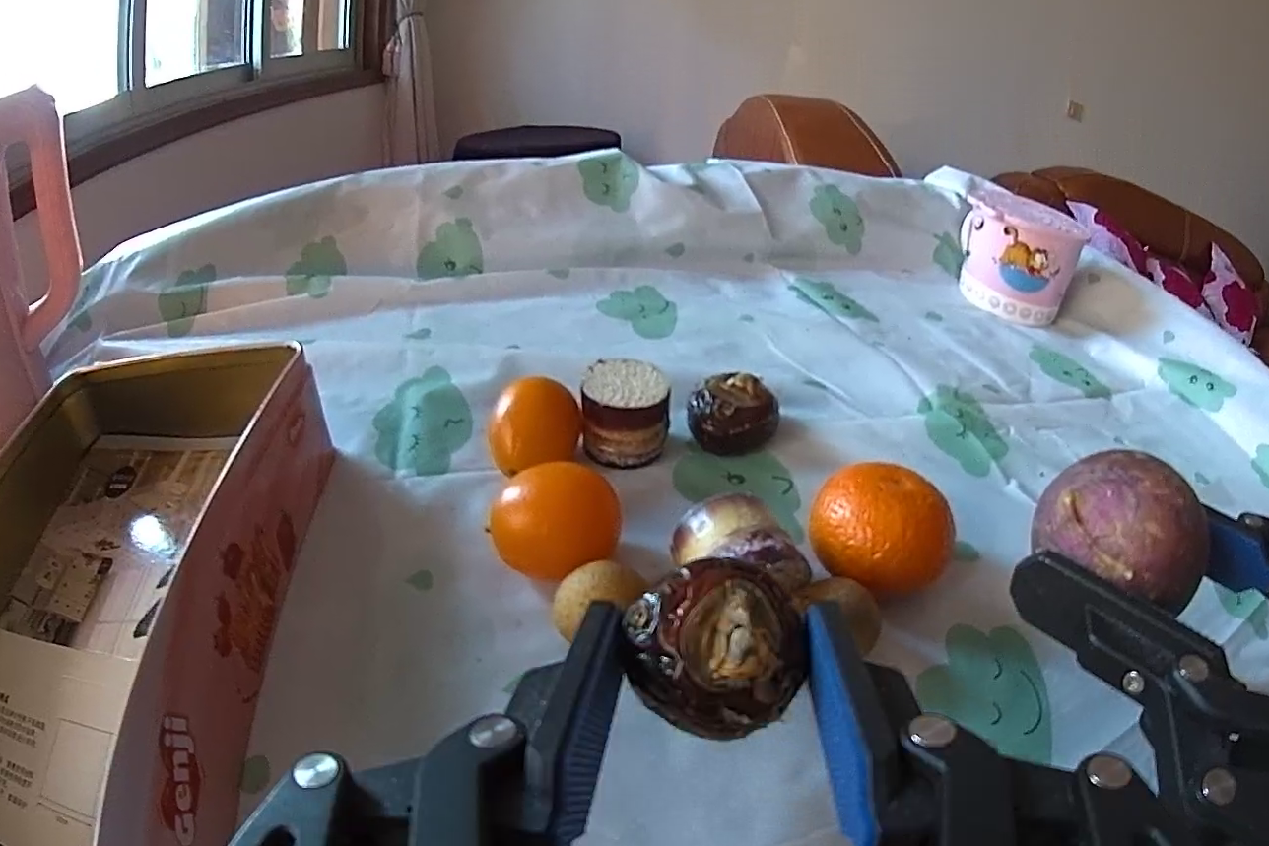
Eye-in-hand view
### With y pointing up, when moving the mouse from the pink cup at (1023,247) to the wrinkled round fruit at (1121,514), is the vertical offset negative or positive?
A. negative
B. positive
A. negative

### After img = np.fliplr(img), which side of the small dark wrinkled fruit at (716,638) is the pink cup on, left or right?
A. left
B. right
A. left

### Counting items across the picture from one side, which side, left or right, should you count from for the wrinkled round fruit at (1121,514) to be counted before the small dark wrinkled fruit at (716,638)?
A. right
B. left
A. right

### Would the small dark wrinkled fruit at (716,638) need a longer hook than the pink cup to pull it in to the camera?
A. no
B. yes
A. no

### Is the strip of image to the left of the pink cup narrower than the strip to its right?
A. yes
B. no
B. no

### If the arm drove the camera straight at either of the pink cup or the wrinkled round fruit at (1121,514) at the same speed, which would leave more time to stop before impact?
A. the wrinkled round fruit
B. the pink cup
B. the pink cup

